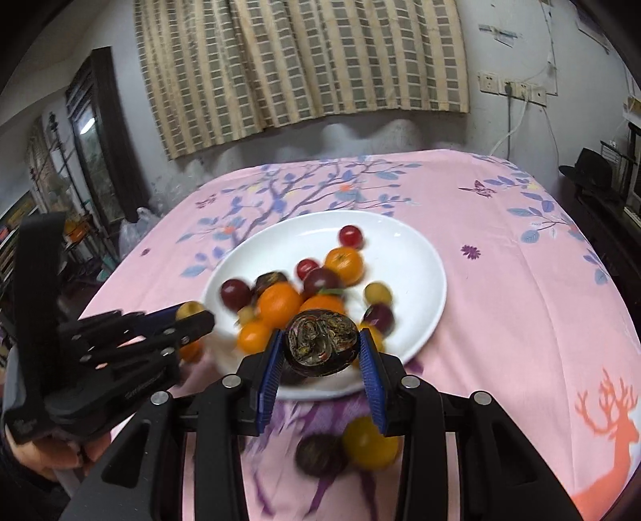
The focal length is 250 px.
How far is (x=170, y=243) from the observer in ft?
1.459

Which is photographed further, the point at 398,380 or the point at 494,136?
the point at 494,136

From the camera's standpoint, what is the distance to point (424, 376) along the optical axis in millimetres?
178

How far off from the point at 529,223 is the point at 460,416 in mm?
364

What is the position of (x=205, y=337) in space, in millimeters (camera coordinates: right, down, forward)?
(-109, 61, 209)

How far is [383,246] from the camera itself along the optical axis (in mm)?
294

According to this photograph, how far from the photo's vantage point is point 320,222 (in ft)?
1.116

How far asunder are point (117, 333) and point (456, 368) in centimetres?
26.9

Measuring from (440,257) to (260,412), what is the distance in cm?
27.1

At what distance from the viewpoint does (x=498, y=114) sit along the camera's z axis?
646mm

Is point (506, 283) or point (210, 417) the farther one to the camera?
point (506, 283)

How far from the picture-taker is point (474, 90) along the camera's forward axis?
62.3 centimetres

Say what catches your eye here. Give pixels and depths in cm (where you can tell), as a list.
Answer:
- yellow fruit (370, 443): 12.5 cm
- dark fruit (320, 455): 12.8 cm
- white plate (404, 243): 27.6 cm
- small yellow-green fruit (190, 308): 17.8 cm
- dark water chestnut (322, 348)

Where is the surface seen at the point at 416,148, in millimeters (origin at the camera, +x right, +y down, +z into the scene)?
(387, -516, 873)

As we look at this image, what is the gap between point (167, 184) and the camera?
1053 mm

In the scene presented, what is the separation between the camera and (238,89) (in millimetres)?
678

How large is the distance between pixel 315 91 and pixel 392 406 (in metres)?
1.012

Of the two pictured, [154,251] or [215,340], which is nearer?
[215,340]
